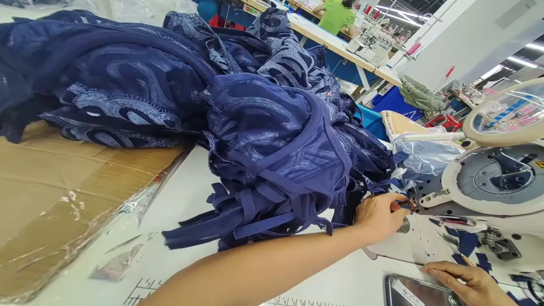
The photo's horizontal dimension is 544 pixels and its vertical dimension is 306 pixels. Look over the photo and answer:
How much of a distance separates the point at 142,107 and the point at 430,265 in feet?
1.468

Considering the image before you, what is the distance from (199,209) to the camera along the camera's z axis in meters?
0.240

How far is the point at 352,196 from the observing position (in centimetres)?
35.0

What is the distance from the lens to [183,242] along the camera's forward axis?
0.167 m

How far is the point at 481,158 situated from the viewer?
231mm

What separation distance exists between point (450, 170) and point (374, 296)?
24.3 cm

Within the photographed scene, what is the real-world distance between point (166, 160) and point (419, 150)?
0.531m

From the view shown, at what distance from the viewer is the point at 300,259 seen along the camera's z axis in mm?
170

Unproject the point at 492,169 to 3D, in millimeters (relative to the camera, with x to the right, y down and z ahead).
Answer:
(272, 26, 212)

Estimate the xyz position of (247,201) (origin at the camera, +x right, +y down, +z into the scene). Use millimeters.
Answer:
(-21, 56, 176)

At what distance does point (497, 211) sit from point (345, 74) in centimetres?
208.5

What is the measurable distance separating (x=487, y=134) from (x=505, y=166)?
0.179 ft

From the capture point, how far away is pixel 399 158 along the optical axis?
17.85 inches

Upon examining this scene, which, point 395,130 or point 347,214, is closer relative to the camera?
point 347,214

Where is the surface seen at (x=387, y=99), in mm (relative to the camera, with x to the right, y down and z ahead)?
(1379, -845, 2326)

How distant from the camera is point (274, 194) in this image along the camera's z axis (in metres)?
0.171

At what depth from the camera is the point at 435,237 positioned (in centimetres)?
33.6

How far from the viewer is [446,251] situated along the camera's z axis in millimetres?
315

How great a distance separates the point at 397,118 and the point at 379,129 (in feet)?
0.261
